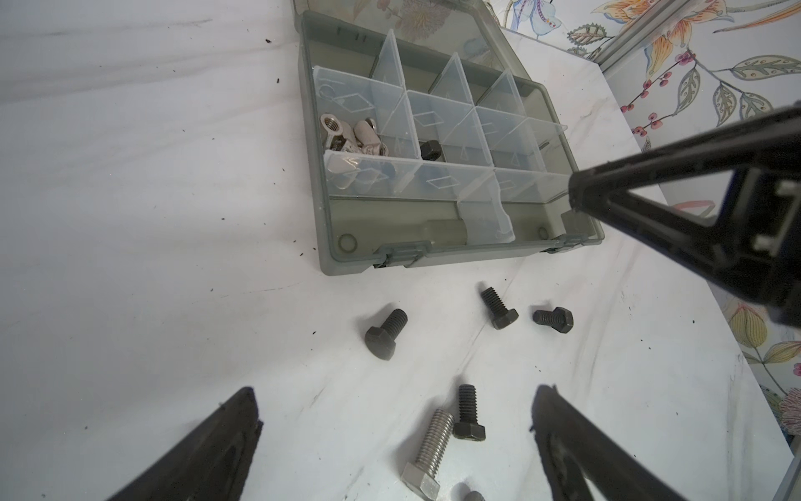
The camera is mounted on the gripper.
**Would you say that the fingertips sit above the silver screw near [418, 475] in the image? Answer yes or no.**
Yes.

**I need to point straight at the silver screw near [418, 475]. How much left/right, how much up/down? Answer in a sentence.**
Shift 1.5 centimetres right and 11.2 centimetres down.

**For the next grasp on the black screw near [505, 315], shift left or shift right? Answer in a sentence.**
It's right for the black screw near [505, 315].

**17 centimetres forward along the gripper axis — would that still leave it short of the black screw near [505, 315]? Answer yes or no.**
no

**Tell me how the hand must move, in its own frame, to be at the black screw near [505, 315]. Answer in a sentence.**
Move the gripper 9.9 centimetres right, 7.8 centimetres down and 13.3 centimetres forward.

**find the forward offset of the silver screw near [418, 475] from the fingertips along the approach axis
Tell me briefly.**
About 3.4 centimetres.

